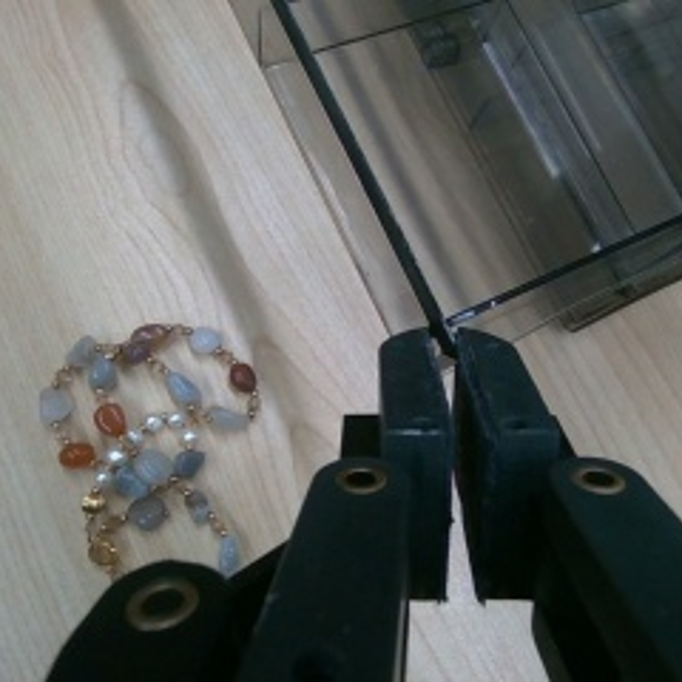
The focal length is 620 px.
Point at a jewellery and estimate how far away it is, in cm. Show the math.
Pixel: (134, 470)
Edge pixels: (148, 325), (153, 529)
Size in pixels = √((153 − 148)² + (529 − 325)²) = 204 px
Real size ≈ 5.9 cm
Distance from the camera = focal length × real size ÷ size in pixels = 620 × 5.9 ÷ 204 = 17.9 cm
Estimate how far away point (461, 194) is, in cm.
22.0
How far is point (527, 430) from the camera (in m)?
0.07
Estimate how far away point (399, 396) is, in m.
0.09
